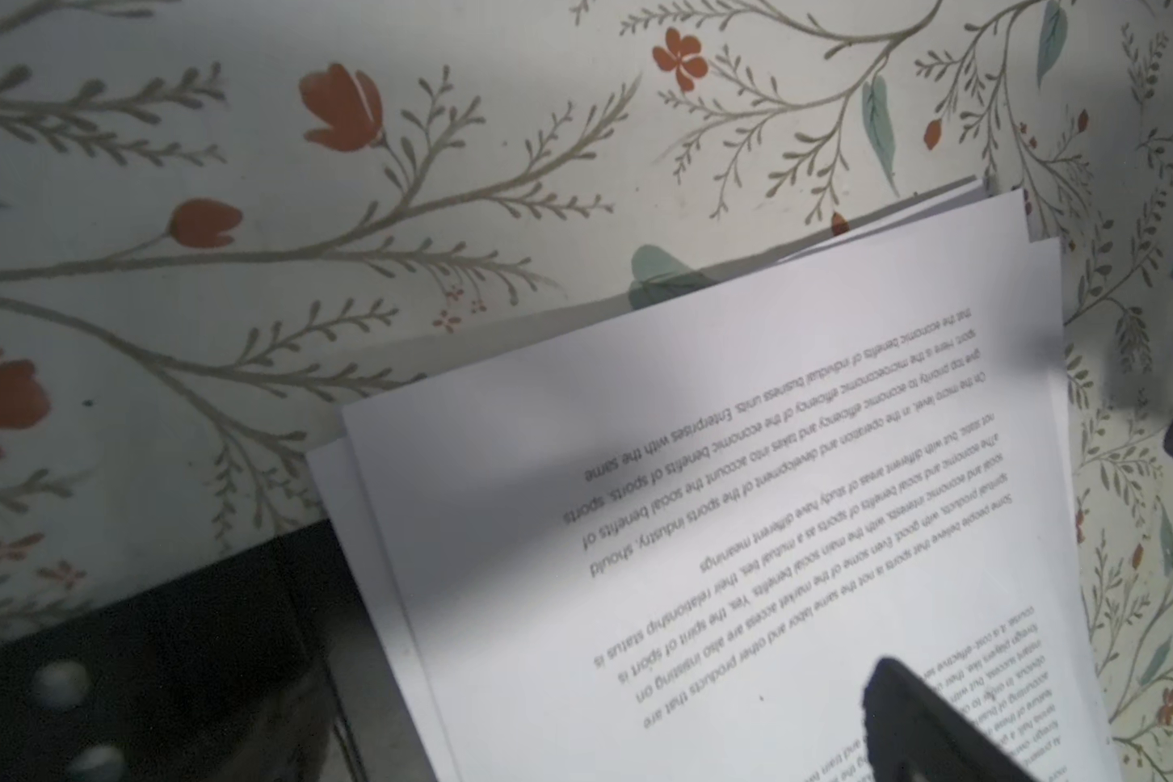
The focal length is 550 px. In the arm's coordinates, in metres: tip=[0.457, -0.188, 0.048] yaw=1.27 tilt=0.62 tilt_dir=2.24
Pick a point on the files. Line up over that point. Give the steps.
Files: pixel (702, 484)
Going straight down, the gripper lands at: (541, 630)
Offset right in the image ≈ 0.043 m
Offset up in the image ≈ 0.028 m
Image right, in the arm's axes = (cos(yaw), sin(yaw)) = (cos(1.27), sin(1.27)) = (0.296, 0.955)
Image up, in the arm's axes = (-sin(yaw), cos(yaw)) = (-0.955, 0.296)
Move = offset right · image right + offset up · image up = 0.043 · (0.296, 0.955) + 0.028 · (-0.955, 0.296) = (-0.014, 0.049) m
New position = tip + move = (0.457, -0.188) + (-0.014, 0.049) = (0.443, -0.139) m
Length of the move = √((-0.014)² + 0.049²) = 0.051 m
Lined up before the move (within 0.02 m)? 0.051 ≥ 0.02, so no
